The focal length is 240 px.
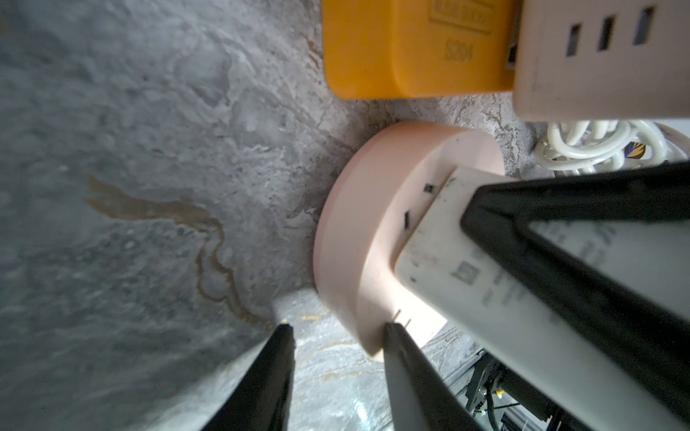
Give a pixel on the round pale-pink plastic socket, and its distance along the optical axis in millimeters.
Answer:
(358, 232), 81 millimeters

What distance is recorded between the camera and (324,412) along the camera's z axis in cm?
13.8

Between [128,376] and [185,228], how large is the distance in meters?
0.046

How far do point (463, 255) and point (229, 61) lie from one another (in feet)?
0.282

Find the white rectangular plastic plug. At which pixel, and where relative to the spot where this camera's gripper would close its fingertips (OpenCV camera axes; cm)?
(447, 268), offset (3.4, -3.1, -1.9)

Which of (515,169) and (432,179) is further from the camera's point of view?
(515,169)

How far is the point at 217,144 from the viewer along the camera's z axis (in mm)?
68

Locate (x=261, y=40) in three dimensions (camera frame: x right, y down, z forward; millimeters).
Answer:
(-22, -43, 67)

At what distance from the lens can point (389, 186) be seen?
0.079 metres

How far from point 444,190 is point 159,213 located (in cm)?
8.9

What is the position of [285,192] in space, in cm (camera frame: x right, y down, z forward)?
(-1.9, -0.4, 8.4)

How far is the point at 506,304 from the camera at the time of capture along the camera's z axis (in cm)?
6.8

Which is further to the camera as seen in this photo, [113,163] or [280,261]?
[280,261]

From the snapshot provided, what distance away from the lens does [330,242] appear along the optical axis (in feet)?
0.295

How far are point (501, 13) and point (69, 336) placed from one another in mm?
150

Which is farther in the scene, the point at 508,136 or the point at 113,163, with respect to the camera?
the point at 508,136

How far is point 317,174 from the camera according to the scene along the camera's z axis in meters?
0.090

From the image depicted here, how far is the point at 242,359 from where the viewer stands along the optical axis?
0.311 feet

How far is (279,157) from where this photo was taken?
7.9 centimetres
